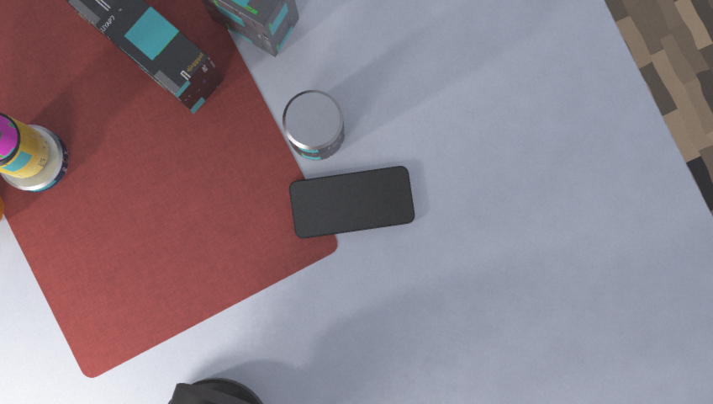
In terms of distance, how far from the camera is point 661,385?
4.512 ft

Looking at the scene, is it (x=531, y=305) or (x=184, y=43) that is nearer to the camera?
(x=184, y=43)

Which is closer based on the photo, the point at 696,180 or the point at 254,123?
the point at 254,123

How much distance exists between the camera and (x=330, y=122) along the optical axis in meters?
1.30

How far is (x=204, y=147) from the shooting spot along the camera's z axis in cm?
140.5

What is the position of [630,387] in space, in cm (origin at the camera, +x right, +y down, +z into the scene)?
(35.2, 23.8, 137.5)

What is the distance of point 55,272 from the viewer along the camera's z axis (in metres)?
1.39

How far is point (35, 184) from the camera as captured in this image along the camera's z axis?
1.37m

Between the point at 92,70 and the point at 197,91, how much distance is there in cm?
17.1

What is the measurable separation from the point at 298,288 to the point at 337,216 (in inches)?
4.18

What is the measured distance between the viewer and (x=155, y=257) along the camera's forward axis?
139.4cm

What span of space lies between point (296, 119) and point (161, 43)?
0.18 m

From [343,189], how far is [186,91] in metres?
0.24

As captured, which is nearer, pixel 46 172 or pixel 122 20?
pixel 122 20

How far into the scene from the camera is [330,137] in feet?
4.25

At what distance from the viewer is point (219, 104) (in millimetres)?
1410

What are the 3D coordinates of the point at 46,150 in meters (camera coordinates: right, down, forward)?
(-0.393, -0.066, 1.357)

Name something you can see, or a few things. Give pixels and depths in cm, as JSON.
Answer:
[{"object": "can", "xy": [314, 124], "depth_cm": 129.6}]
